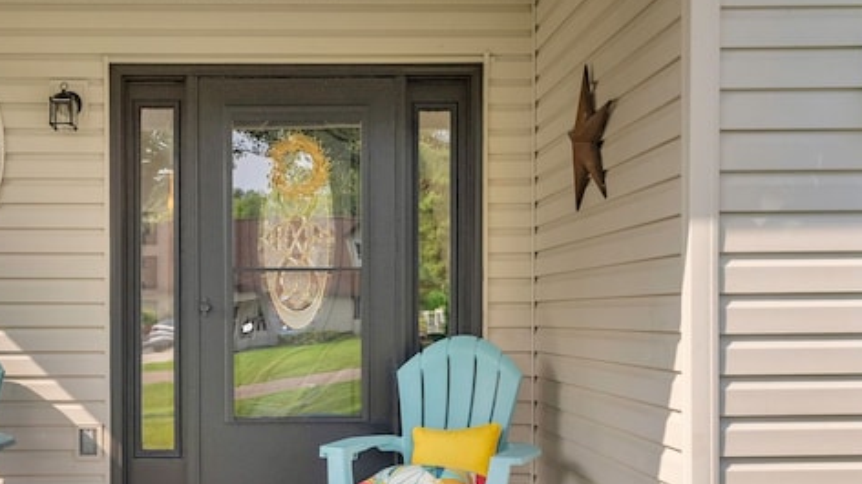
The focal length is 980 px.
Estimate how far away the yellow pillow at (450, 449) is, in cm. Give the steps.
Edge pixels: (412, 446), (498, 450)
Actual span: about 31.4 cm
Span in pixels = sqrt((498 - 412)^2 + (450 - 446)^2) = 86 px
Depth = focal length * actual span / span in pixels = 980 * 31.4 / 86 = 357.8 cm
